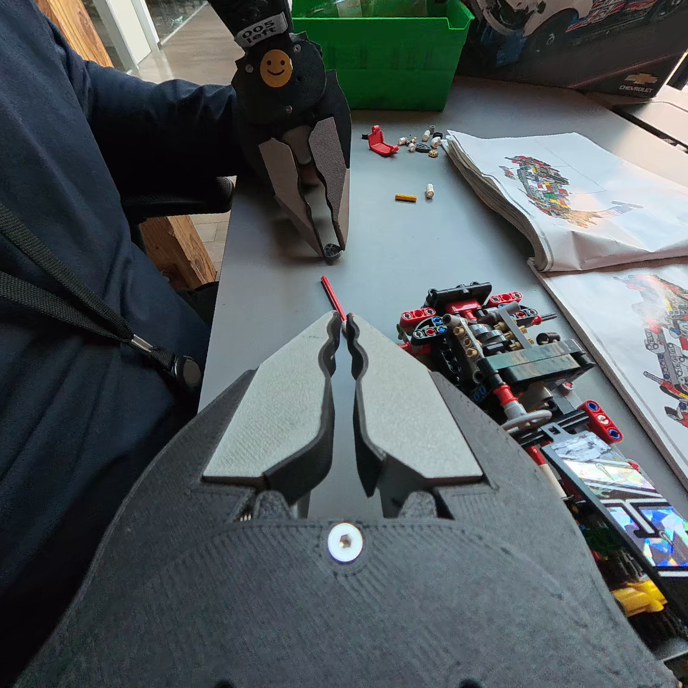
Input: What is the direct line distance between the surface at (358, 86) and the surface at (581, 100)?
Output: Around 15 in
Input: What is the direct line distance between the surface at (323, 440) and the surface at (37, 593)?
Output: Around 8 in
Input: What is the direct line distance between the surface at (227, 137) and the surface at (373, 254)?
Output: Around 8 in
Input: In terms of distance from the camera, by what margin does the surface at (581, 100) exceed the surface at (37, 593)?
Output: Around 13 in
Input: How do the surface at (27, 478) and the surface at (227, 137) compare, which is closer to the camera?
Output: The surface at (27, 478)
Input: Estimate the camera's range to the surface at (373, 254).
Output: Around 11 in
